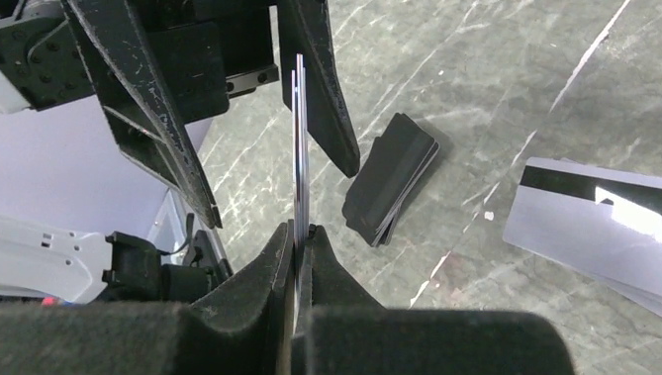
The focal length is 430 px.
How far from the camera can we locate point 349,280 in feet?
0.308

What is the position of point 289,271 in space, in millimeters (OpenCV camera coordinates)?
(-10, 20, 102)

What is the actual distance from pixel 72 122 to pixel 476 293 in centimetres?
64.1

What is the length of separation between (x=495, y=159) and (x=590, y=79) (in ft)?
0.238

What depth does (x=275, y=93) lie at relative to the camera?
562 mm

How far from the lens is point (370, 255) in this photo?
362mm

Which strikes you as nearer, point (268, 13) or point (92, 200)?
point (268, 13)

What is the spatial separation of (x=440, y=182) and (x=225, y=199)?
36.5cm

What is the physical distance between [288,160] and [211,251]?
0.613 feet

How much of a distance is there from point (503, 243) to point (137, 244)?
15.69 inches

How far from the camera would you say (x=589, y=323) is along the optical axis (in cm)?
23.0

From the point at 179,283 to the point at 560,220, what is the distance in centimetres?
42.8

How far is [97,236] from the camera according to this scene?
0.458 meters

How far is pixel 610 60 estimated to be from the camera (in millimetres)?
251

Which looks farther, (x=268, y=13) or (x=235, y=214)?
(x=235, y=214)

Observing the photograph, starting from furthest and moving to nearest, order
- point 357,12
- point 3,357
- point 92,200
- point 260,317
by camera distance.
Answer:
1. point 92,200
2. point 357,12
3. point 260,317
4. point 3,357

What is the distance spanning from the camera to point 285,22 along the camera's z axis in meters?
0.195

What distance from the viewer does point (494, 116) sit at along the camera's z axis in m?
0.303

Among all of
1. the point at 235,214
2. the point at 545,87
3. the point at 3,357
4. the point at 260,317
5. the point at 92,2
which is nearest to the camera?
the point at 3,357

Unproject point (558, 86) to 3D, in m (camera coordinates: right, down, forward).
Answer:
(0.143, -0.064, 0.271)

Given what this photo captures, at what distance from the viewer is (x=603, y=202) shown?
0.224 metres

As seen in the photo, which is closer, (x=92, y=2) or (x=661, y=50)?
(x=92, y=2)

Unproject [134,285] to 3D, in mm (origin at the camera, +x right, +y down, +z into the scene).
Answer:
(-214, 106, 460)
